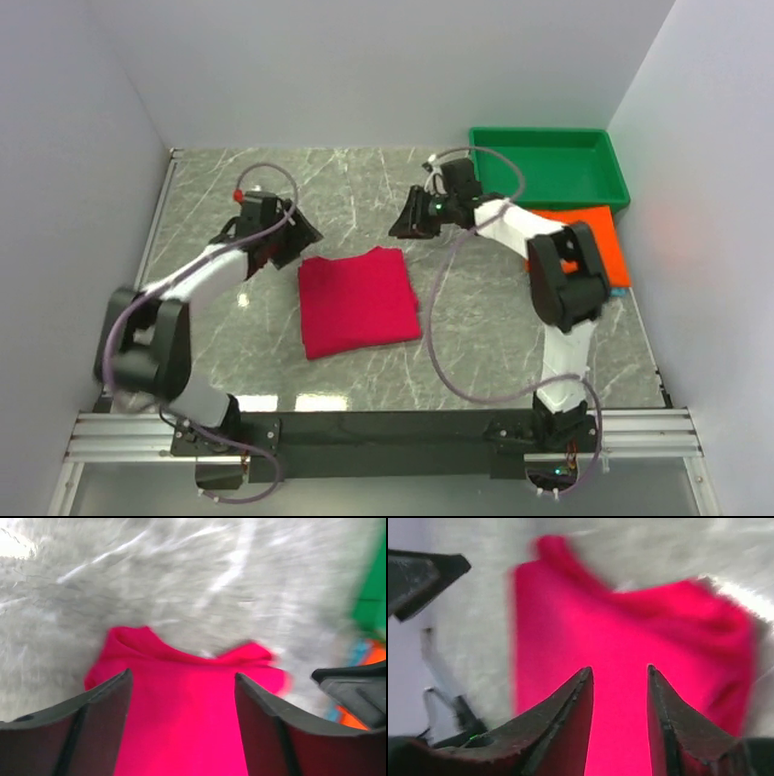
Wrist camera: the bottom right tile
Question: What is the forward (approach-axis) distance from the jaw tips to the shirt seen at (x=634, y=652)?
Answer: 0.065 metres

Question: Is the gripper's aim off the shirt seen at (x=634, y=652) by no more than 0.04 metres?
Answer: No

